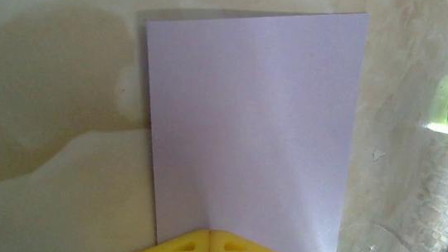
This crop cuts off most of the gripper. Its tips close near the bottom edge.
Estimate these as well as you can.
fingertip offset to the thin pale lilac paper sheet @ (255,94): Right: 1.3 centimetres, up: 4.0 centimetres and forward: 1.8 centimetres
